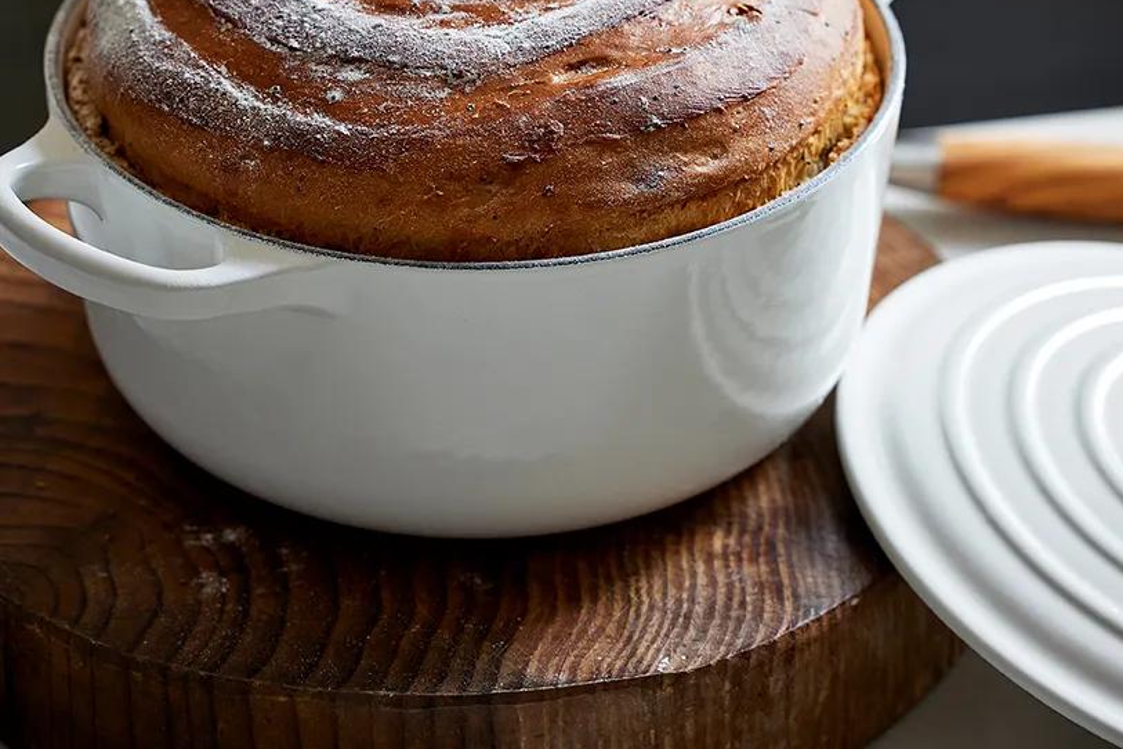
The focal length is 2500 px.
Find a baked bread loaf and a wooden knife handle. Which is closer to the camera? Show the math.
Baked bread loaf: at (468, 33), depth ~ 65.4 cm
Wooden knife handle: at (1118, 184), depth ~ 86.2 cm
Depths: 65.4 < 86.2
Answer: baked bread loaf
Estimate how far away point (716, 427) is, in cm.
67.7
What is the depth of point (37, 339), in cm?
74.7
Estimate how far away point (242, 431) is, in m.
0.66
